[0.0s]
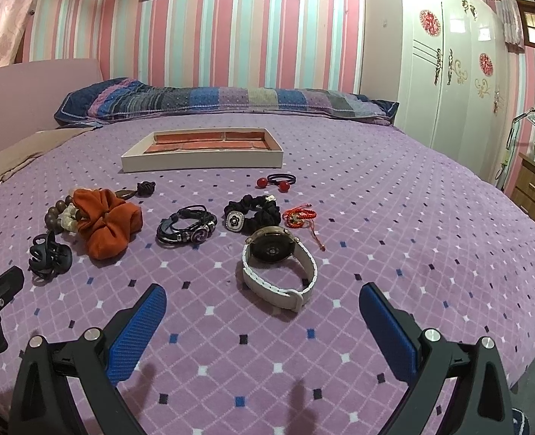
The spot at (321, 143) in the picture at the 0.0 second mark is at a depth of 681 millimetres.
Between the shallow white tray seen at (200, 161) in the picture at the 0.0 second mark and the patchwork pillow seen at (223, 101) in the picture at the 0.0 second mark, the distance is 895 millimetres.
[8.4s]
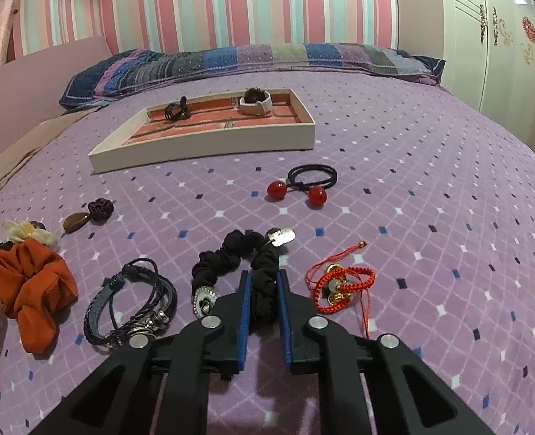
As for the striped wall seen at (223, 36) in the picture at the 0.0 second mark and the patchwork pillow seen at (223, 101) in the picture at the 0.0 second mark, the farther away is the striped wall.
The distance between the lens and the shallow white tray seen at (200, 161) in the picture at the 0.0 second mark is 428 millimetres.
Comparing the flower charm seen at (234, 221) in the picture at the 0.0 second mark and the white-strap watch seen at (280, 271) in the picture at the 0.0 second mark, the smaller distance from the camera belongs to the white-strap watch.
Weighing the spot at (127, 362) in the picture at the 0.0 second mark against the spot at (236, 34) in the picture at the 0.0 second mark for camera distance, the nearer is the spot at (127, 362) in the picture at the 0.0 second mark.
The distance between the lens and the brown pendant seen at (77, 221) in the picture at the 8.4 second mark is 191 millimetres.
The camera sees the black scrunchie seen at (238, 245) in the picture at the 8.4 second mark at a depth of 148 millimetres.
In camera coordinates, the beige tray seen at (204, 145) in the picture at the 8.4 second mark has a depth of 277 millimetres.
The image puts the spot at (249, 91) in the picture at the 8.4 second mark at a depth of 414 millimetres.
